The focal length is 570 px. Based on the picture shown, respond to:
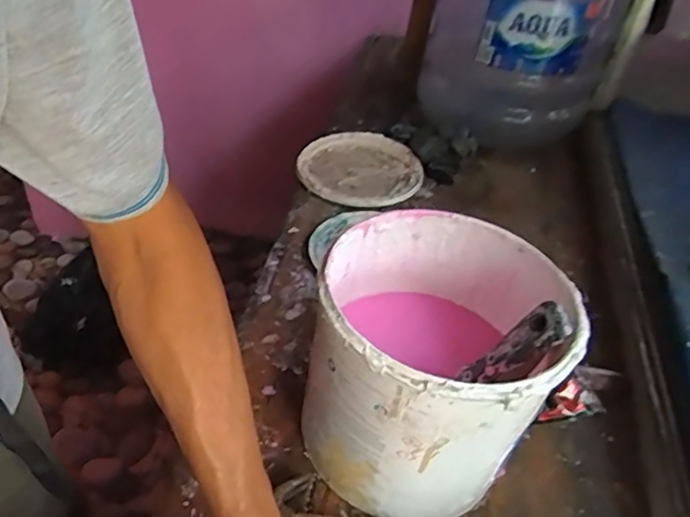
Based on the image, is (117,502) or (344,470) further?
(117,502)

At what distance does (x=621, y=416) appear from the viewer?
57.9cm

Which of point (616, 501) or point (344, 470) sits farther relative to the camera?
point (616, 501)

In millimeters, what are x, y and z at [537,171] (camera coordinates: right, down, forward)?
(291, -133, 937)

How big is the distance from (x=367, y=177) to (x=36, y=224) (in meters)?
1.41

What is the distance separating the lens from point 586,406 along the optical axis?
0.56 m

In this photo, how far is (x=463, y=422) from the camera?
0.37m

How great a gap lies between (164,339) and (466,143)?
694mm

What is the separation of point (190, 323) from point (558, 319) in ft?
0.77

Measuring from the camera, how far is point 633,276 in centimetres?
70.7

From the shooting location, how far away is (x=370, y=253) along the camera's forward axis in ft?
1.61

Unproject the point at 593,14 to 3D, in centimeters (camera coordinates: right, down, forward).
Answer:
(33.2, -33.3, 84.3)

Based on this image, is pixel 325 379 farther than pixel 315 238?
No

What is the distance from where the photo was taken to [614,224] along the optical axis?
2.622ft

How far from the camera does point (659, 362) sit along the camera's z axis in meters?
0.59

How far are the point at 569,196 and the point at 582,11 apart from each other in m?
0.25

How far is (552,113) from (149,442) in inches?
41.68

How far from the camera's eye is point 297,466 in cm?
49.3

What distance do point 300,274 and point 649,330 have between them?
1.193 ft

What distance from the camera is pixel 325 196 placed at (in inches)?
31.94

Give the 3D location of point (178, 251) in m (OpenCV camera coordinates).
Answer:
(-0.100, -0.004, 0.329)

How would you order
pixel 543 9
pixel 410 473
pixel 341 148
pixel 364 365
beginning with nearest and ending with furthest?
pixel 364 365 < pixel 410 473 < pixel 543 9 < pixel 341 148

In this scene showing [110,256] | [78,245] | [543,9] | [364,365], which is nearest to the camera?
[110,256]
